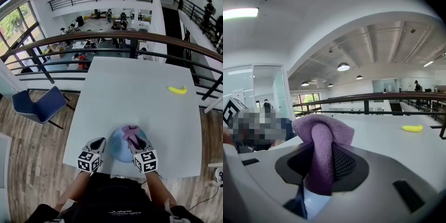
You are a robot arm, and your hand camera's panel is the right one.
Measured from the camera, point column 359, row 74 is 563 cm away.
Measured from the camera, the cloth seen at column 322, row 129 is 10 cm away.
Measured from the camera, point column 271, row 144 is 13 cm away.
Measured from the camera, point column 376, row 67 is 470 cm away.
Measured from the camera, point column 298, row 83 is 465 cm away.
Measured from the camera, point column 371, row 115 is 76 cm away.
